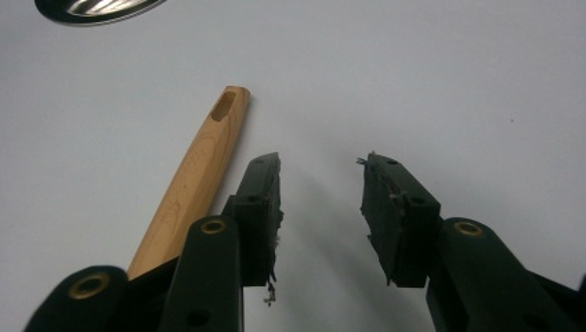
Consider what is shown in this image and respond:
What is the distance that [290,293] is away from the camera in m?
0.129

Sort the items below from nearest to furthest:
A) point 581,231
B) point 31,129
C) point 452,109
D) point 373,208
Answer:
point 373,208
point 581,231
point 452,109
point 31,129

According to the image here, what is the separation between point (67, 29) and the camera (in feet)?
0.773

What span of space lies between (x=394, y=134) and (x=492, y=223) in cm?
6.2

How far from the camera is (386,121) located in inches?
6.53

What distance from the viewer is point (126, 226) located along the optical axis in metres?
0.151

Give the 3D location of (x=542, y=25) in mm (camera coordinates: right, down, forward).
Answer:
(158, -89, 188)

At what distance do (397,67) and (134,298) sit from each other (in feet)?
0.589

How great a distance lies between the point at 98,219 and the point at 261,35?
6.04 inches

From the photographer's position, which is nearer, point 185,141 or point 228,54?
point 185,141

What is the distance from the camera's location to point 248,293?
0.427 feet

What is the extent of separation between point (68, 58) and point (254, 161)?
8.14 inches

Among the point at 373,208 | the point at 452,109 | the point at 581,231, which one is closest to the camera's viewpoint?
the point at 373,208

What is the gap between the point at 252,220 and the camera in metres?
0.075

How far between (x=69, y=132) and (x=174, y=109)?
0.220ft

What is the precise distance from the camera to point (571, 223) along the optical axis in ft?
0.430

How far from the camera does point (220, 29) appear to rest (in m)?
0.217

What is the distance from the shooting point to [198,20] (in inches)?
8.87

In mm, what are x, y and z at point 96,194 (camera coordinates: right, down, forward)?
(-106, 15, 162)

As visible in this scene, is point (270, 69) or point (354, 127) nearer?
point (354, 127)

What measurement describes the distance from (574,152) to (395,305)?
0.385 ft

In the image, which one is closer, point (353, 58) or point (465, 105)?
point (465, 105)

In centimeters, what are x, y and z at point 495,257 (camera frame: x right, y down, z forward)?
(4.1, 1.9, 6.0)
